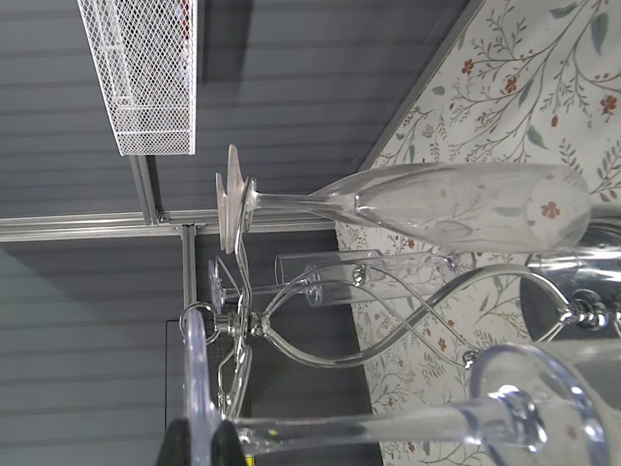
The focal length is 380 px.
How far from the camera would you say point [190, 64] is?
1) 88.9 cm
2) 24.3 cm
3) 37.4 cm
4) 57.7 cm
-> 3
How far is point [4, 397] from where the picture was taken?
1) 66.6 cm
2) 95.1 cm
-> 1
How far away does point [491, 70] sit from the point where this was shot?
1) 51.5 cm
2) 243.0 cm
3) 23.7 cm
4) 111.9 cm
-> 1
Is point [174, 206] nearer the camera than point [182, 100], or is it the reverse?
1) point [182, 100]
2) point [174, 206]
-> 1
If you stretched a string from point [182, 100] straight to point [206, 192], how long would it be?
1) 97.8 cm
2) 44.5 cm
-> 2
Which of these two is further from the camera: point [206, 192], point [159, 45]?
1) point [159, 45]
2) point [206, 192]
-> 2
